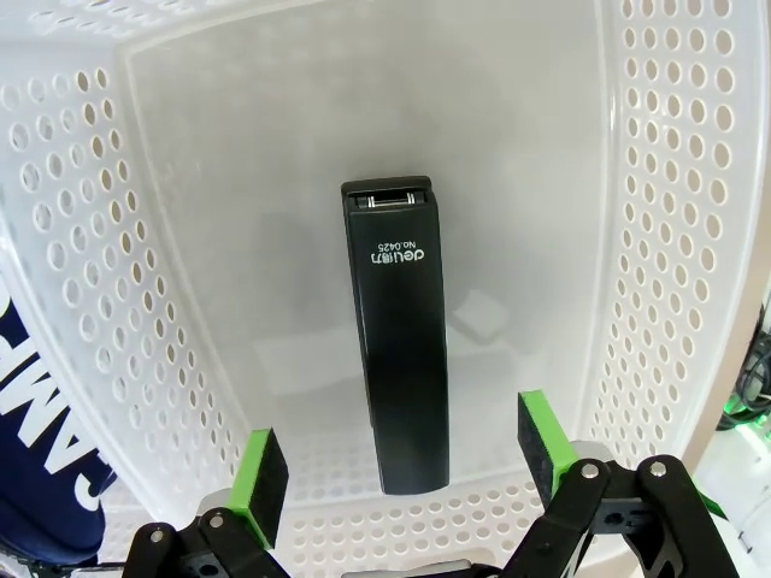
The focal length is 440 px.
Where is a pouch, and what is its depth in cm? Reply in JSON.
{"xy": [36, 446], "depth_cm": 14.3}
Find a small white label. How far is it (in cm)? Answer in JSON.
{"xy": [483, 314], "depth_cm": 19.0}
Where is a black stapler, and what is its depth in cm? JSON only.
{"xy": [398, 351], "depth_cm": 13.9}
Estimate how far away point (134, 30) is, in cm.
11.3
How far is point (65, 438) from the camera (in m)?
0.157
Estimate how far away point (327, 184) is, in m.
0.156
